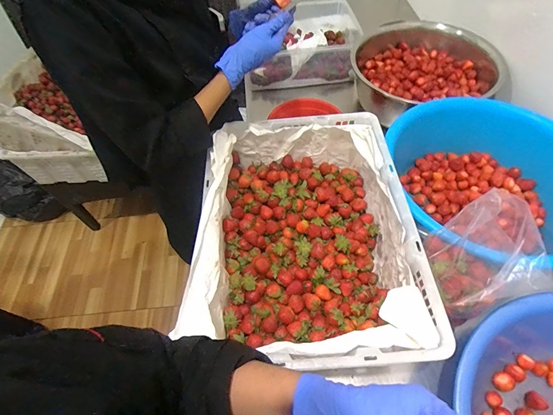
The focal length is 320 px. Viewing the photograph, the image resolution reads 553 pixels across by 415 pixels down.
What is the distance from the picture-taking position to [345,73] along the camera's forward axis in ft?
3.246

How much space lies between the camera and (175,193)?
1529mm

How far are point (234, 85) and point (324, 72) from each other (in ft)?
1.773

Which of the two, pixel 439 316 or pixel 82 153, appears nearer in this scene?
pixel 439 316

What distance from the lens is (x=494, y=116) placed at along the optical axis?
0.701m

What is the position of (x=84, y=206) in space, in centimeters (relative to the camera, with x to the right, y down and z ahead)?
(-89.9, -0.3, 149.8)

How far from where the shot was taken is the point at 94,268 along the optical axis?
1454 mm

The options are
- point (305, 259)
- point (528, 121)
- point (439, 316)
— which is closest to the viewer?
point (439, 316)

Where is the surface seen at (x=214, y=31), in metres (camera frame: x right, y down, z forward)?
(-0.127, -0.362, 0.658)

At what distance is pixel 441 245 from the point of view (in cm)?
49.1

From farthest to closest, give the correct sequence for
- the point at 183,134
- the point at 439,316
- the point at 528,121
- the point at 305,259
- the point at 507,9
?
the point at 183,134 → the point at 507,9 → the point at 528,121 → the point at 305,259 → the point at 439,316

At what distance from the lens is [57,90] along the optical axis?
1.091m

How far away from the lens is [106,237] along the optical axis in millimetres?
1541

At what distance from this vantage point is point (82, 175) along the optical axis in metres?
1.107

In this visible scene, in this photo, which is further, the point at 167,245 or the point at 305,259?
the point at 167,245

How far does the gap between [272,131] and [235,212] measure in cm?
19.1

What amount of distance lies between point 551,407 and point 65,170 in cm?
136.0

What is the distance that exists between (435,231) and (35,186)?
1.603m

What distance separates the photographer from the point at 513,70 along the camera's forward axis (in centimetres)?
96.2

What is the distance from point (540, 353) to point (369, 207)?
0.375 meters

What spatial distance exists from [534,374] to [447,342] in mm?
249

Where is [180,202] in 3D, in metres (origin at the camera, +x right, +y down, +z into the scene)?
(-0.471, -0.026, 1.565)

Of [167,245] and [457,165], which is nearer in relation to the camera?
[457,165]
